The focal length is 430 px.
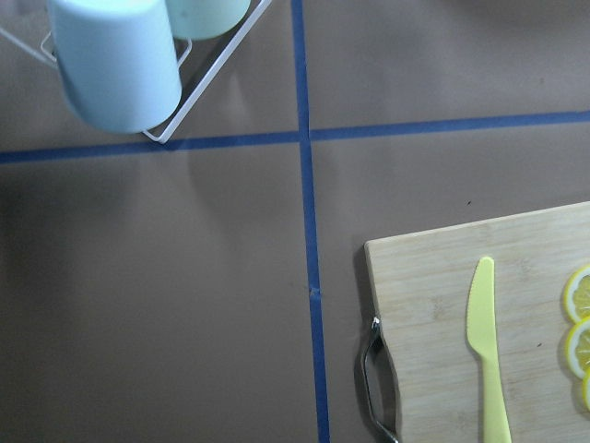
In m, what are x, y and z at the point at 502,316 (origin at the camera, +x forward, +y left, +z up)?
(0.352, -0.170, -0.076)

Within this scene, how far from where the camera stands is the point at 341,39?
1.217 ft

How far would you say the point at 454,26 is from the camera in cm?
37.0

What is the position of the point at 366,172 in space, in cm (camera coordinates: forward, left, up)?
(36.9, -6.1, 4.5)

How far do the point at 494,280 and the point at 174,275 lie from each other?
26.8cm

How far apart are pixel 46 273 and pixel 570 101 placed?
0.474 metres

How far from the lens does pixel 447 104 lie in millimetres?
369

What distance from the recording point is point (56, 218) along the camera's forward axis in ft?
1.215

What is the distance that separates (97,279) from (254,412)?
6.96 inches

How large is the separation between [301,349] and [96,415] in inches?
7.31

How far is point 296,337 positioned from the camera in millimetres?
367

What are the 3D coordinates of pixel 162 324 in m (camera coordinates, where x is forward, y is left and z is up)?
(0.368, 0.114, -0.086)

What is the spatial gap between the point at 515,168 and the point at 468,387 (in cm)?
18.8

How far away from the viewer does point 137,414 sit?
14.45 inches

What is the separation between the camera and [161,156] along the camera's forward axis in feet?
1.218

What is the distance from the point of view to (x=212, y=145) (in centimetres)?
37.1

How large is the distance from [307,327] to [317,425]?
0.274 feet

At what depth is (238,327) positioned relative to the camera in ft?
1.206
